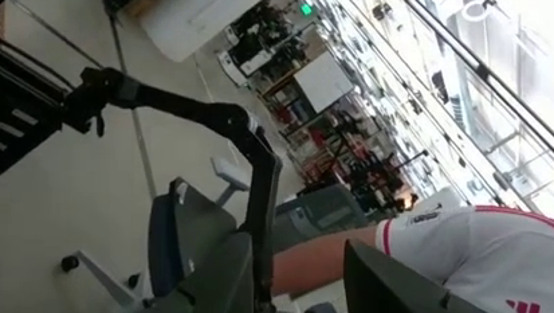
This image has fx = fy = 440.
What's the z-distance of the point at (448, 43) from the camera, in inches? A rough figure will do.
approximately 204in
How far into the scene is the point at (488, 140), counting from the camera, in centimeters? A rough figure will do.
approximately 512cm
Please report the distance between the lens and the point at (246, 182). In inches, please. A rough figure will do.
approximately 69in
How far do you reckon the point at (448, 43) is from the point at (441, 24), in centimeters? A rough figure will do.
approximately 23cm
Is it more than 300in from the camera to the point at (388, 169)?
no
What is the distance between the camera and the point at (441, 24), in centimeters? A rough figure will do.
approximately 517cm
